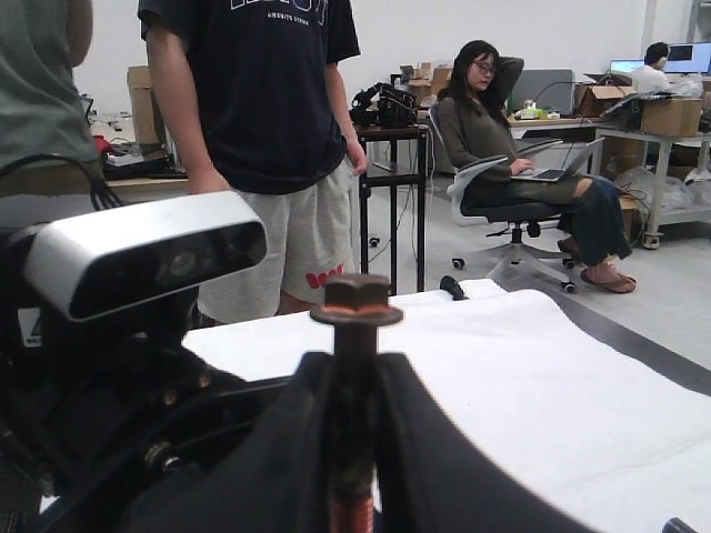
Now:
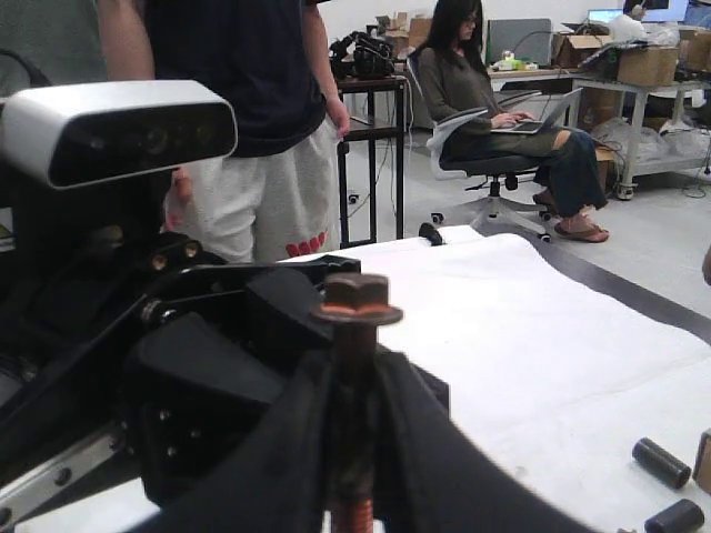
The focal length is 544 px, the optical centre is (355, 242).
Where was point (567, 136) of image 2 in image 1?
[588, 184]
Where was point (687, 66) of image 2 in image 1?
[710, 116]
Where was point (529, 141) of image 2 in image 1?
[550, 189]
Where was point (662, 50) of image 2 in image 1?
[686, 101]
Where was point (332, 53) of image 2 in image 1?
[357, 103]
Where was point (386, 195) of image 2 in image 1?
[406, 239]
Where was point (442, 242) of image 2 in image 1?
[464, 297]
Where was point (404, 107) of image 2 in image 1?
[426, 154]
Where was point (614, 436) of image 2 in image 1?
[643, 515]
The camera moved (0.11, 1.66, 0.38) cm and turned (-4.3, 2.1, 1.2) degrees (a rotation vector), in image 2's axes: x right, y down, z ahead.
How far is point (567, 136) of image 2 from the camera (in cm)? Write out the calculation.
In image 1: (588, 184)
Lens distortion: small
With the camera's turn undone = (588, 184) rotated by (4.3, -2.1, -1.2) degrees = (566, 139)
Parallax in y = 139 - 136 = 3 px, too small to triangulate
Estimated depth ≈ 255.0 cm
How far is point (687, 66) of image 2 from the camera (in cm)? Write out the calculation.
In image 1: (710, 116)
Lens distortion: small
With the camera's turn undone = (710, 116) rotated by (4.3, -2.1, -1.2) degrees = (686, 68)
Parallax in y = 68 - 66 = 2 px, too small to triangulate
Estimated depth ≈ 339.0 cm
